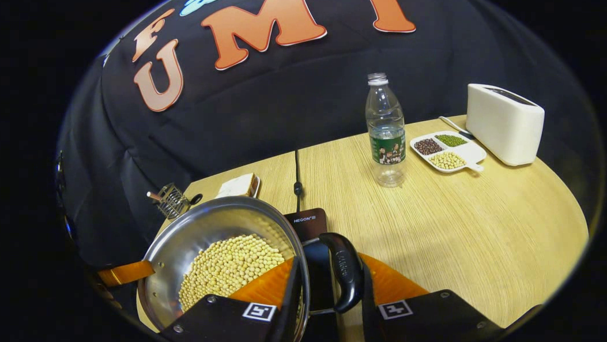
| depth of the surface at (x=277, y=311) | 6.2 cm |
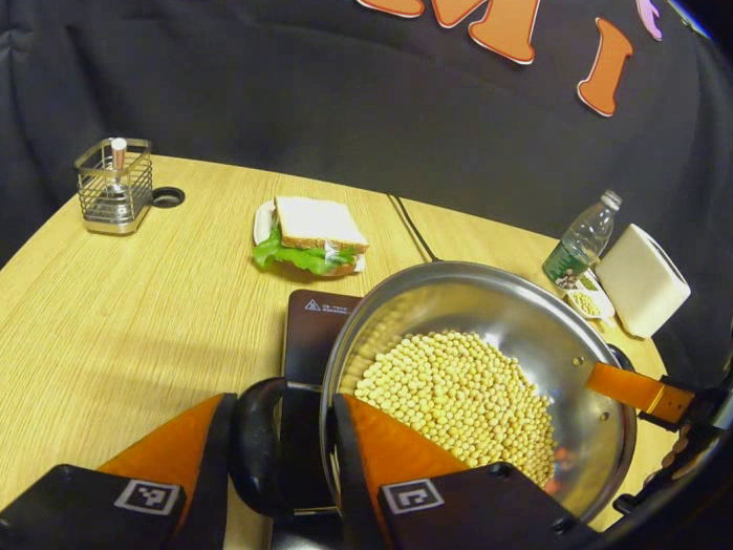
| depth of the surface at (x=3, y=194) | 35.2 cm |
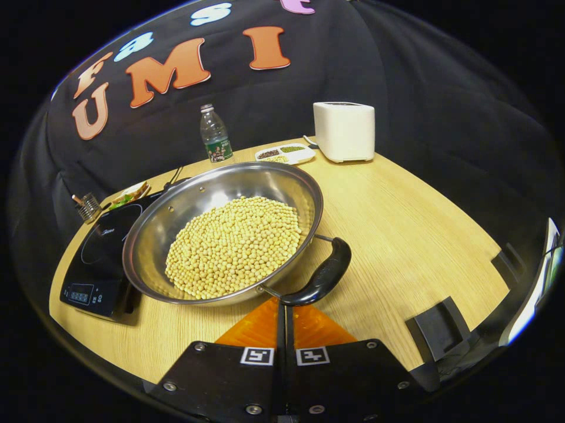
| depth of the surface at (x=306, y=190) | 22.8 cm |
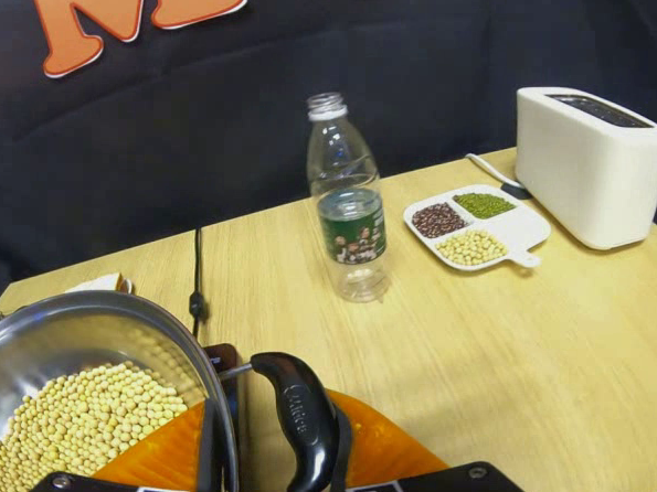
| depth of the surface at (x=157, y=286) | 45.9 cm |
